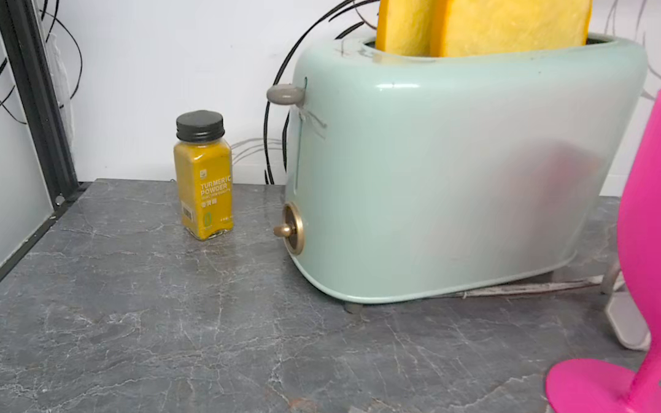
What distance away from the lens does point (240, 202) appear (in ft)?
1.45

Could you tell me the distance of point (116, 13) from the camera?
0.44m

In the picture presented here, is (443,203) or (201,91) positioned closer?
(443,203)

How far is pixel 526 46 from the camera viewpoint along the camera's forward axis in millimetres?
303

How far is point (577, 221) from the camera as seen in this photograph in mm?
334

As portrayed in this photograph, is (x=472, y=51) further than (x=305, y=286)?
No

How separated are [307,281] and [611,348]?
20.1cm

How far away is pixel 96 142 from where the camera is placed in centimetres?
49.5

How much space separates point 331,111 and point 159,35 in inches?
11.93

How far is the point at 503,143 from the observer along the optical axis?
0.27m

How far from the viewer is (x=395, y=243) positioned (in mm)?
285

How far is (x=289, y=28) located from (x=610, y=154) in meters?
0.31

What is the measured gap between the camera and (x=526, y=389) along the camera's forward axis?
0.907 ft

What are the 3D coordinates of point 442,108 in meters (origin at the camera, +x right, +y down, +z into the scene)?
(0.057, -0.050, 0.251)

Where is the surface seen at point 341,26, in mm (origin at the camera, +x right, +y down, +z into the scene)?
(6, -180, 469)

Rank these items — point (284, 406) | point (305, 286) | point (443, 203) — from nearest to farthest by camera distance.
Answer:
point (284, 406), point (443, 203), point (305, 286)

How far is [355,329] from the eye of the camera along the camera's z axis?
29.8 cm

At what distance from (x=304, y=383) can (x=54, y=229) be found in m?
0.30

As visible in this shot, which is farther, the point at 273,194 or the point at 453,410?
the point at 273,194

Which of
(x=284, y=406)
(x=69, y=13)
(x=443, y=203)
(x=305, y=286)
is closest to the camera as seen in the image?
(x=284, y=406)

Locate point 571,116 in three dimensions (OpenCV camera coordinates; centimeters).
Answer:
(13.0, -4.7, 27.6)

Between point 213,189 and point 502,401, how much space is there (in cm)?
26.2

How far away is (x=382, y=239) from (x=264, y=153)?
0.28 m
